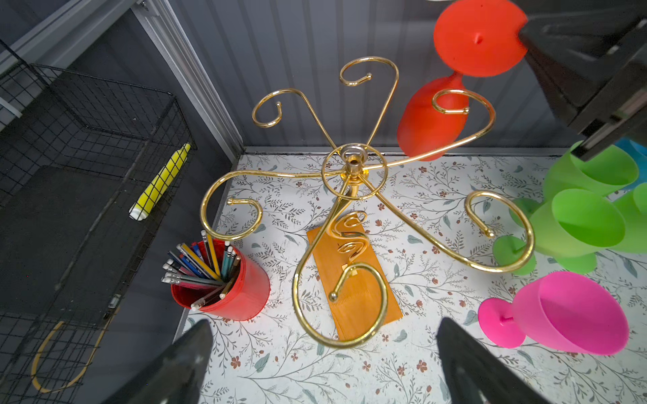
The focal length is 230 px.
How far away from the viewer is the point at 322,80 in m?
0.497

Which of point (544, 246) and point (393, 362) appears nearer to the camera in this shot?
point (544, 246)

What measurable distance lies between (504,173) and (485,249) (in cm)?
19.7

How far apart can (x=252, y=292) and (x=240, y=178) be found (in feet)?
1.065

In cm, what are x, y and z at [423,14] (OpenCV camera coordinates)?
(16.7, -29.5, 38.2)

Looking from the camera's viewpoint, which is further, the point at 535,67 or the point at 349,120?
the point at 349,120

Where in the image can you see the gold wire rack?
(353, 167)

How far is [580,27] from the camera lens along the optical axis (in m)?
0.167

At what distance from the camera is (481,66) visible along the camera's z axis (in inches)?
7.78

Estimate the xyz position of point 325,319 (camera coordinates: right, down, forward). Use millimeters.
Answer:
(3, 210, 435)

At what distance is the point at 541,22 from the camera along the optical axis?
7.04 inches

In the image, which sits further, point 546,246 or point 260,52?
point 260,52

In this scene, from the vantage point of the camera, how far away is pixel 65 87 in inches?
11.26

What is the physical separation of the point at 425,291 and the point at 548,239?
203 mm

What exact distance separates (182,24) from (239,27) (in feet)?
0.367

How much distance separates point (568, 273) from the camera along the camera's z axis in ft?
0.922

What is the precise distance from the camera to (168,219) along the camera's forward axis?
46.7 centimetres

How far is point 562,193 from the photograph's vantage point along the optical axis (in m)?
0.330
